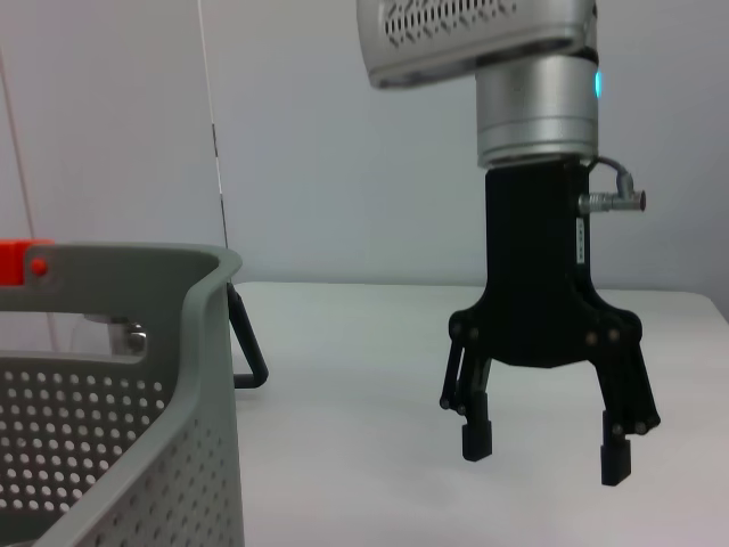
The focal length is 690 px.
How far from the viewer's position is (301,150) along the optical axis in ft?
2.91

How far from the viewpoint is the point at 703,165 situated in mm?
783

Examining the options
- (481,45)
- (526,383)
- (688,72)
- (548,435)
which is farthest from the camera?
(688,72)

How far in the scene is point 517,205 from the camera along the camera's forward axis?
1.120 feet

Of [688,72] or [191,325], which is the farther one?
[688,72]

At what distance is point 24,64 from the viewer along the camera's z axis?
609mm

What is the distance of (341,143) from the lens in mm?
872

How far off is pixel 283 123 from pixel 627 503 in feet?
2.02

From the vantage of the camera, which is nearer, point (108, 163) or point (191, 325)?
point (191, 325)

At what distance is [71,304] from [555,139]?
256 mm

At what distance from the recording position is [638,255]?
2.719ft

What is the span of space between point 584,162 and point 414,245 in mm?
555

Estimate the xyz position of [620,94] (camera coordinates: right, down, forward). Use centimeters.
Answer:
(29.4, -20.7, 78.2)

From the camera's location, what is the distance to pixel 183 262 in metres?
0.34

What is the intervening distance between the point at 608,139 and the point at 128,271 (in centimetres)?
62.4

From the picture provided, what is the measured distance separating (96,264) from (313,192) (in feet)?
1.85

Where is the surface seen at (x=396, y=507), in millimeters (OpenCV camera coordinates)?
(26, 146, 443)

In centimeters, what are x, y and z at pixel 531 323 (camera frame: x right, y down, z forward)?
(8.6, 2.2, 34.3)

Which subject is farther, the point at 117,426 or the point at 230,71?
the point at 230,71

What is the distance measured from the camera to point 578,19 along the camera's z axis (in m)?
0.30

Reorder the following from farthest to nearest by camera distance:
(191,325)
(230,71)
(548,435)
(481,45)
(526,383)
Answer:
(230,71), (526,383), (548,435), (481,45), (191,325)

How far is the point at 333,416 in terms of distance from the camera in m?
0.56

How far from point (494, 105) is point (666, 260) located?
574mm
